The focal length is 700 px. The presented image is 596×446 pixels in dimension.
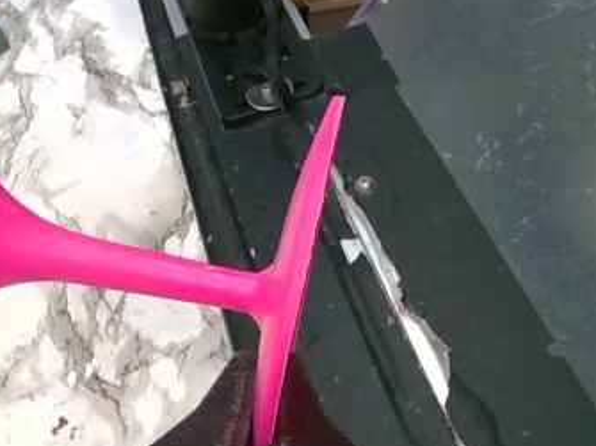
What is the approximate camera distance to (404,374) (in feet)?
1.082

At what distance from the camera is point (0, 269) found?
125mm

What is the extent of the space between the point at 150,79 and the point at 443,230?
0.240 m

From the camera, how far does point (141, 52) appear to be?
0.515m

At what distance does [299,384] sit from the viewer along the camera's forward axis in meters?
0.121

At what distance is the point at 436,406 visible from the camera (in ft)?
1.042

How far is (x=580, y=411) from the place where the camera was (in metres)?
0.304

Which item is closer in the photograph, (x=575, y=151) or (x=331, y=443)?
(x=331, y=443)

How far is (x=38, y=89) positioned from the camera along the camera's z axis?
507 millimetres

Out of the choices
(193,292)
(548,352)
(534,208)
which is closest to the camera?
(193,292)

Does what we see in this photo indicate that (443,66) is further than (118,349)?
Yes

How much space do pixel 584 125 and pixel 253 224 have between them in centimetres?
20.0

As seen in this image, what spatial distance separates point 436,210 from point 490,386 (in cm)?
10.7

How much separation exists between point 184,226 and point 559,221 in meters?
0.208

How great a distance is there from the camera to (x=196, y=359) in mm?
352

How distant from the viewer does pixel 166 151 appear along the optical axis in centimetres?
44.7

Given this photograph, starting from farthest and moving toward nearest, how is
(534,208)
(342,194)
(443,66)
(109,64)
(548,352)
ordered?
(109,64) > (443,66) > (342,194) > (534,208) > (548,352)

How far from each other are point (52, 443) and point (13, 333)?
0.243 ft

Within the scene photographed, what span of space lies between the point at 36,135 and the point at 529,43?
1.082 feet

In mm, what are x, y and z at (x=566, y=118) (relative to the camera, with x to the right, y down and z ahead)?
(157, -61, 412)

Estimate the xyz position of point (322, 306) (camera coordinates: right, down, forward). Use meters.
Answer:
(0.013, 0.044, 0.361)

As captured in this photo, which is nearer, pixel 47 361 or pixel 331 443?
pixel 331 443

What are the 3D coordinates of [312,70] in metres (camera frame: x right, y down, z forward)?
(0.009, -0.098, 0.461)
